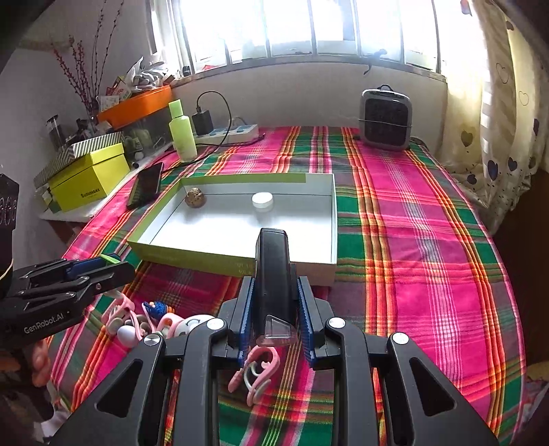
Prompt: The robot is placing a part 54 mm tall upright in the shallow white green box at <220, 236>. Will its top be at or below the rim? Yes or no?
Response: No.

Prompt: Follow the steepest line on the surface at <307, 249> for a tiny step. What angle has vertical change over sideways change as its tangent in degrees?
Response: Around 1°.

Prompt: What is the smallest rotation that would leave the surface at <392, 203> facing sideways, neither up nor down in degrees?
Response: Around 90°.

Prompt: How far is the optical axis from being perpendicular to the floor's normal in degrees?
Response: Around 41°.

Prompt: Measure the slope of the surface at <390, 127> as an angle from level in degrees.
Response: Around 87°.

